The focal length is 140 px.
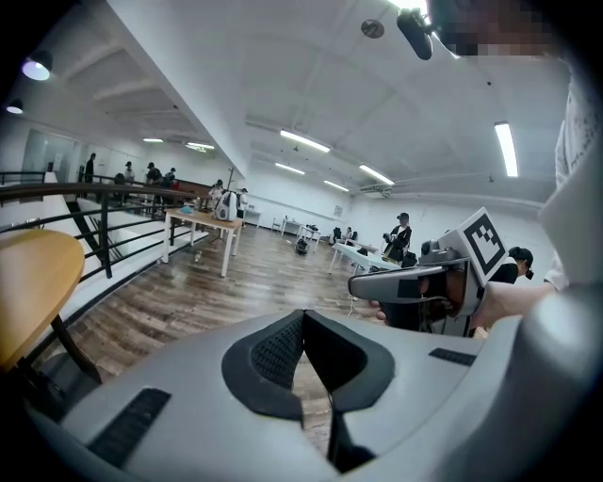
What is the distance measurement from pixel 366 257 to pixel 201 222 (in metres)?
2.505

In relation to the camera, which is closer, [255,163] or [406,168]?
[406,168]

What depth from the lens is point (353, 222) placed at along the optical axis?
6.755m

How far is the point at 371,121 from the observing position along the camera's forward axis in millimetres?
2397

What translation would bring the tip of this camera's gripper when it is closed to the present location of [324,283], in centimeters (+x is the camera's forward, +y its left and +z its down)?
(252.0, -40.3, 79.6)

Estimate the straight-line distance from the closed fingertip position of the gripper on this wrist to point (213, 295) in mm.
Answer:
1738

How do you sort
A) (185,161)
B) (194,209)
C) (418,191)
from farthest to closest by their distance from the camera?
(185,161), (418,191), (194,209)

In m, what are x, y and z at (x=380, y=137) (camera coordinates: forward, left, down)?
(2.798, -1.890, -2.502)

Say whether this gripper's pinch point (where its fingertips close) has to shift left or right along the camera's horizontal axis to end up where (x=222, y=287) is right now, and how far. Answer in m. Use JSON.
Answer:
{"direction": "left", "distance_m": 1.007}

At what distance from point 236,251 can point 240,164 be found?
3349mm

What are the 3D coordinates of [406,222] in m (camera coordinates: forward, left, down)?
(2.474, -2.071, -0.340)

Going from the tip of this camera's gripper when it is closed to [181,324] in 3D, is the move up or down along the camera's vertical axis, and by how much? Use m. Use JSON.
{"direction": "down", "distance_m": 0.659}

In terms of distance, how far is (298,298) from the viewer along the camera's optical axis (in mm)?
1882

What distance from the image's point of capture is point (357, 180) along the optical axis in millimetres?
5876

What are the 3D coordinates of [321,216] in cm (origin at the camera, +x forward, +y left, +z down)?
(654.9, -87.4, -110.3)

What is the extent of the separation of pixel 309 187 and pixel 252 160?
287.3 centimetres

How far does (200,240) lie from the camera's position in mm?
2811

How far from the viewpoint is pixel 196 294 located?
1290 millimetres

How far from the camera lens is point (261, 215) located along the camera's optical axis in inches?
243.34

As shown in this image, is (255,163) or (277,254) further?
(255,163)

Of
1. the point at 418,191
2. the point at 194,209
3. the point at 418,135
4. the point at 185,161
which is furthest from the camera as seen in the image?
the point at 185,161

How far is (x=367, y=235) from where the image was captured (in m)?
5.708

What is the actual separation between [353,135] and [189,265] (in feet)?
14.778

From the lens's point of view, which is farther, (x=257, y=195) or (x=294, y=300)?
(x=257, y=195)

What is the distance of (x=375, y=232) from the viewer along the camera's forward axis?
210.49 inches

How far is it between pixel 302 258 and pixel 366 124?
12.150ft

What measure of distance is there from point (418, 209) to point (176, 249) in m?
6.177
